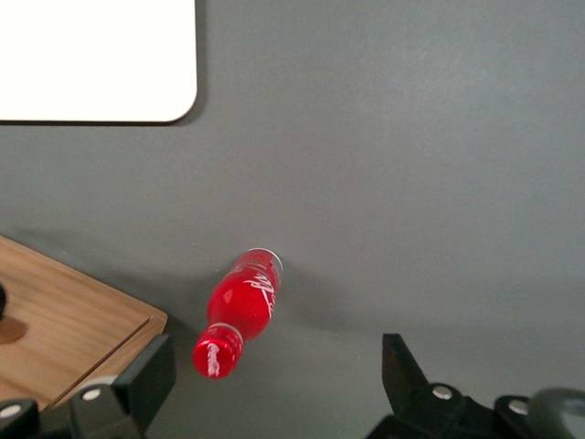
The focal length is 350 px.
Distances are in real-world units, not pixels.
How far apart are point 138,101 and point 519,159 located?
1.305 feet

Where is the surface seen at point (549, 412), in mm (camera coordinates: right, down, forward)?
(76, 58, 105)

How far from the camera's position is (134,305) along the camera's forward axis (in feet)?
1.190

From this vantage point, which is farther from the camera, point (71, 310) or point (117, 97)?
point (117, 97)

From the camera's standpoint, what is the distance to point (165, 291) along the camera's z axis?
1.278 feet

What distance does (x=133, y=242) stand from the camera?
382mm

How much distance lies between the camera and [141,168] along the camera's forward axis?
0.370 metres

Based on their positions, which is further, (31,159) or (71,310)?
(31,159)

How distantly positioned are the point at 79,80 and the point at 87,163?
0.273 ft

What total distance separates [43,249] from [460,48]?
48.8 centimetres

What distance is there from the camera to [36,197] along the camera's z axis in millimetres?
376

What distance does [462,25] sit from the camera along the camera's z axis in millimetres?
345

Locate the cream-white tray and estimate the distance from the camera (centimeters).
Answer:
[91, 65], 35.4 centimeters

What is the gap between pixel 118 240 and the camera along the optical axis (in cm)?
38.2

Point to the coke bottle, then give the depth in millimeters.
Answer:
[238, 310], 263 millimeters

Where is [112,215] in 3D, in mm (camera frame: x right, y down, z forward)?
(-198, -5, 378)

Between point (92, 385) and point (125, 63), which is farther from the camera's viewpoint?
point (125, 63)

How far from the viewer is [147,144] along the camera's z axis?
0.366 m

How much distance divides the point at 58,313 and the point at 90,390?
25.6 centimetres
